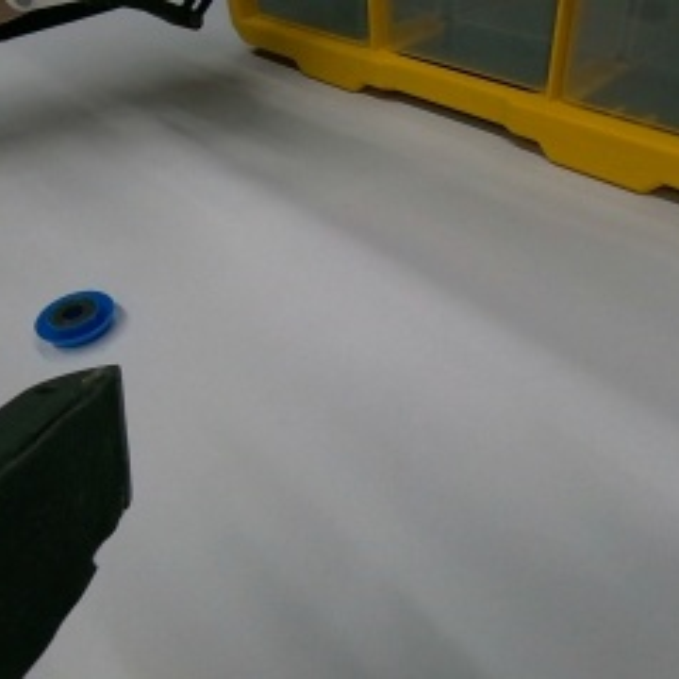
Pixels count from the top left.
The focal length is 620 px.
width across the blue disc at pixel column 74, row 318 (cm) = 3
